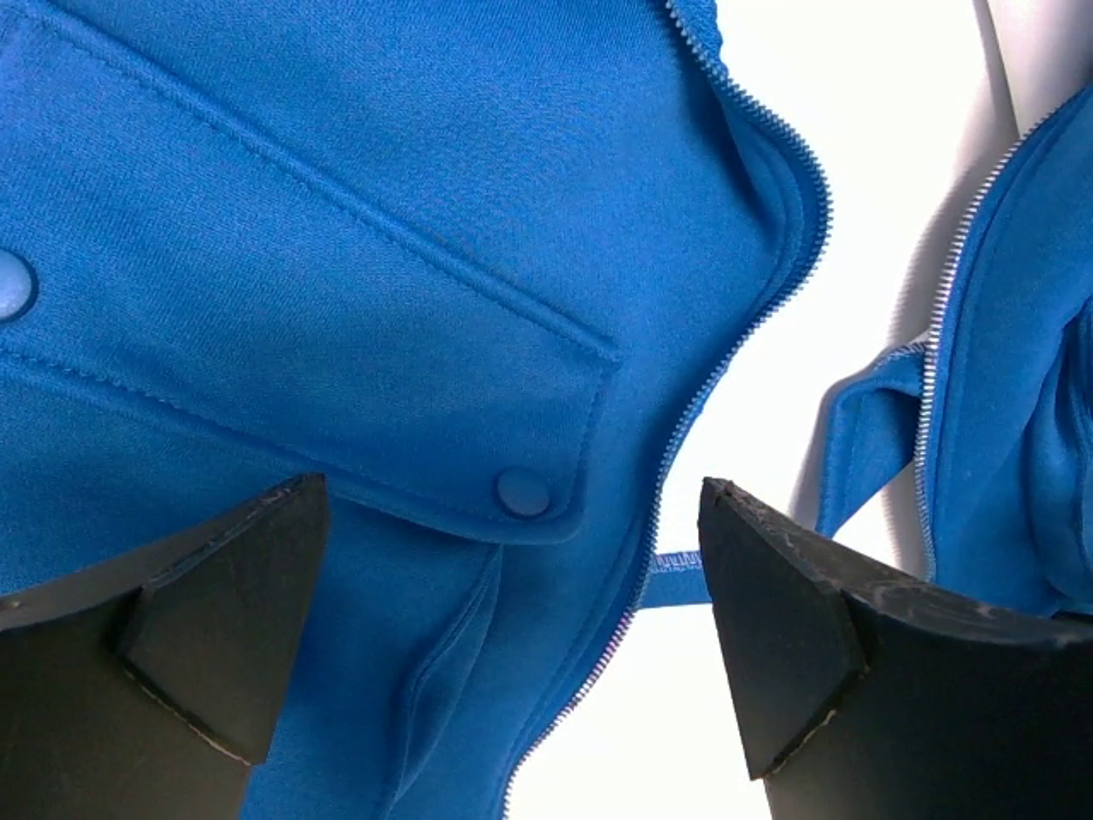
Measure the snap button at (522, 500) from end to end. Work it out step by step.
Real size ≈ 1.4 cm
Endpoints: (522, 470), (522, 518)
Apparent size = 518 − 470 = 48 px
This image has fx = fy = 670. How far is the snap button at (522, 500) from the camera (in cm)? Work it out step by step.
Distance from the camera = focal length × real size ÷ apparent size = 670 × 1.4 ÷ 48 = 19.5 cm
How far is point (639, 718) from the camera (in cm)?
26.4
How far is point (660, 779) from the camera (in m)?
0.276
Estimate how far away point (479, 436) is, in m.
0.185
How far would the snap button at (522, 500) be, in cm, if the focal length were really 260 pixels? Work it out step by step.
Distance from the camera = focal length × real size ÷ apparent size = 260 × 1.4 ÷ 48 = 7.6 cm
